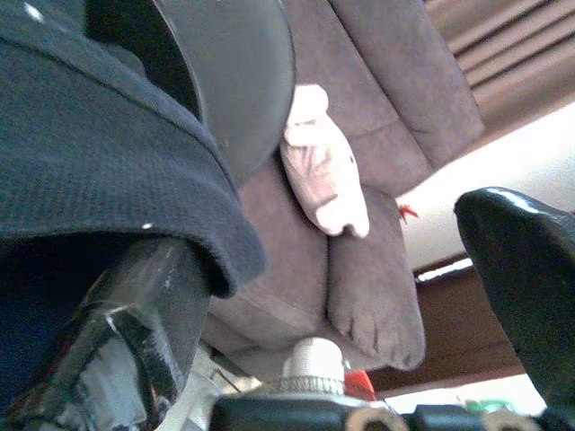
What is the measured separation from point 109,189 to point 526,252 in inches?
3.13

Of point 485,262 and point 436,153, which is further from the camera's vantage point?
point 436,153

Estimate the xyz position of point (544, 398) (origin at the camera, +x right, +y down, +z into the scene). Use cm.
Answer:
(5.0, 3.7, 7.0)

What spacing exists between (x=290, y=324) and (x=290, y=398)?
706 mm

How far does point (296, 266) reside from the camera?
0.74 meters

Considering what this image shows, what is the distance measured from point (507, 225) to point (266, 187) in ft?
2.15

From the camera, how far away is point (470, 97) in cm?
109.1

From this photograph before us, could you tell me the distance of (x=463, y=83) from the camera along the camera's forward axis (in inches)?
41.80

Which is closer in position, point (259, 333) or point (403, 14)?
point (259, 333)

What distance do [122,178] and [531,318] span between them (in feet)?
0.27

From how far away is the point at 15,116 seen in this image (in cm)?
6.7

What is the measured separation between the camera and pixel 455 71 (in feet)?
3.39

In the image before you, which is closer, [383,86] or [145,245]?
[145,245]

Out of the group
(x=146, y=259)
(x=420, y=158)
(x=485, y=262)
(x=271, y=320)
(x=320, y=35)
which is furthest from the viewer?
(x=420, y=158)

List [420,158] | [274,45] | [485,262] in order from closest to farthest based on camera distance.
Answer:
[485,262]
[274,45]
[420,158]

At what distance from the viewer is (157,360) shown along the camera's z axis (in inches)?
2.37

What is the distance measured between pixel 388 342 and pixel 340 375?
0.441 ft

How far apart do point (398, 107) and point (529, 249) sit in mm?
1040

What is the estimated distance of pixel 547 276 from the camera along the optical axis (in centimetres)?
6.6

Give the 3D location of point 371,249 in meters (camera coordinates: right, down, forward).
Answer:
(0.202, 0.096, 0.883)

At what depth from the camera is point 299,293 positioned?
2.405 ft

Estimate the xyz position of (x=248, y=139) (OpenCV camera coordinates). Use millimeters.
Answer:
(-40, -70, 363)

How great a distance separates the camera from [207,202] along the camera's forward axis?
78 mm
